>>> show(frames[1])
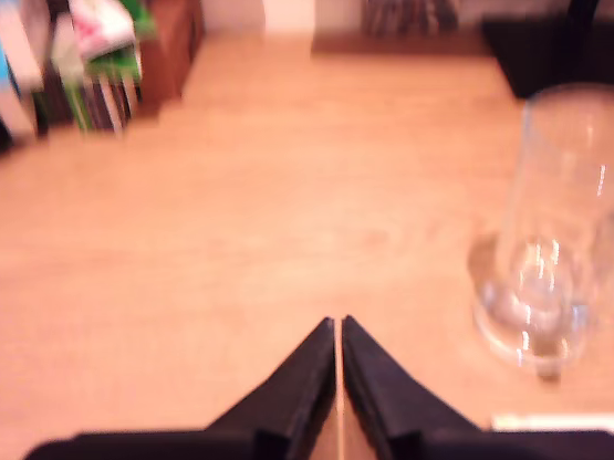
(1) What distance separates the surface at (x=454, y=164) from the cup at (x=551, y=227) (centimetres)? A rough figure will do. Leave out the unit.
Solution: 8
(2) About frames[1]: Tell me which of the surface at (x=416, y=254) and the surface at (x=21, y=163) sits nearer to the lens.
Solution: surface at (x=416, y=254)
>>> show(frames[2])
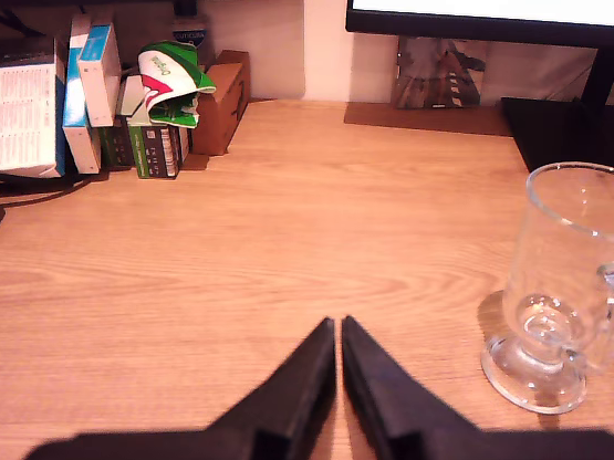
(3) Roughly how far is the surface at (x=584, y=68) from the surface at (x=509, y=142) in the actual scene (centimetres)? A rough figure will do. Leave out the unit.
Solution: 16
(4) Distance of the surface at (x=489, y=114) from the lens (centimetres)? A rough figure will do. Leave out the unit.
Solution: 58
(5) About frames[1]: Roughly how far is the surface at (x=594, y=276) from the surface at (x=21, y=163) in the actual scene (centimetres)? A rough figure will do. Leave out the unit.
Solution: 37
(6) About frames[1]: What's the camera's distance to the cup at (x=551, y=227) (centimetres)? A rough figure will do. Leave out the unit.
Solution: 30
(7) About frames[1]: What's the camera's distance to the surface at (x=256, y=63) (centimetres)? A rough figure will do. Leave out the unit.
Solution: 49
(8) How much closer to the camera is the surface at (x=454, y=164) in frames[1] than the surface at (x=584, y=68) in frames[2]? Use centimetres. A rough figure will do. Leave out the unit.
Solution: 22
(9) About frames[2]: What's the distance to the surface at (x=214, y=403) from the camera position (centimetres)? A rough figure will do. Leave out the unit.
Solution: 25
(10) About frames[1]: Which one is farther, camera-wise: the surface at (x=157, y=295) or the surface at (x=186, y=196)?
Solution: surface at (x=186, y=196)
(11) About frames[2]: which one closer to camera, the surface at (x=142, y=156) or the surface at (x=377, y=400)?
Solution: surface at (x=377, y=400)
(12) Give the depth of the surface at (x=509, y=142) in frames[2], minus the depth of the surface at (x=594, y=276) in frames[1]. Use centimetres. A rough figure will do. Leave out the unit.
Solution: 25
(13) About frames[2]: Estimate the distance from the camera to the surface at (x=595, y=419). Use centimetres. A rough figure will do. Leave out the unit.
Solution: 25
